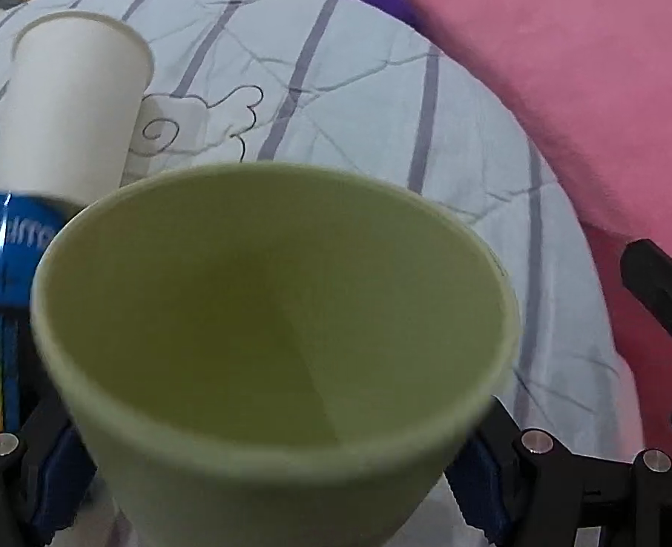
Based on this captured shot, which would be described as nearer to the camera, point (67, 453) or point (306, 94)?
point (67, 453)

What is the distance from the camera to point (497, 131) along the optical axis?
8.39 inches

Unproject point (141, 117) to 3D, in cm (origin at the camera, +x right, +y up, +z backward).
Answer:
(-9.6, 7.8, -20.4)

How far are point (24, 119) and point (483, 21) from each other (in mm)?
531

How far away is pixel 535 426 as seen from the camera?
157 millimetres

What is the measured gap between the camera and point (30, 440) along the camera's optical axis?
70 millimetres

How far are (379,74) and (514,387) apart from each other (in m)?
0.164

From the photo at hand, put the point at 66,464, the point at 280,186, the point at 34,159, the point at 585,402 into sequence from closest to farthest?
the point at 66,464
the point at 280,186
the point at 34,159
the point at 585,402

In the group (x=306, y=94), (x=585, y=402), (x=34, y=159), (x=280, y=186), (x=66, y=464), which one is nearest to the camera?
(x=66, y=464)

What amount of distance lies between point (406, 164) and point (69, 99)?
145 millimetres

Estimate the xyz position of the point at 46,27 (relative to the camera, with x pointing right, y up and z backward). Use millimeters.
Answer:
(-120, 103, -144)

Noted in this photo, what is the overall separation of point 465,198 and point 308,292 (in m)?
0.111

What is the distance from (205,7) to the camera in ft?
0.798

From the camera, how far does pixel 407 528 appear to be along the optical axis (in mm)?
142

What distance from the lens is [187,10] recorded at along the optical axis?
24.1 cm

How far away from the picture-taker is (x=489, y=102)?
8.85 inches

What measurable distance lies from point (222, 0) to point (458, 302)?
0.255 m

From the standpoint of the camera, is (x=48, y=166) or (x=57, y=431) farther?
(x=48, y=166)

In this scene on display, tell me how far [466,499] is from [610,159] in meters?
0.462

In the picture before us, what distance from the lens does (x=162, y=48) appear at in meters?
0.226

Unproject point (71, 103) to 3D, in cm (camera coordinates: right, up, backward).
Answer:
(-9.9, 6.4, -14.4)

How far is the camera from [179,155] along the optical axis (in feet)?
0.648

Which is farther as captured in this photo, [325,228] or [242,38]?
[242,38]
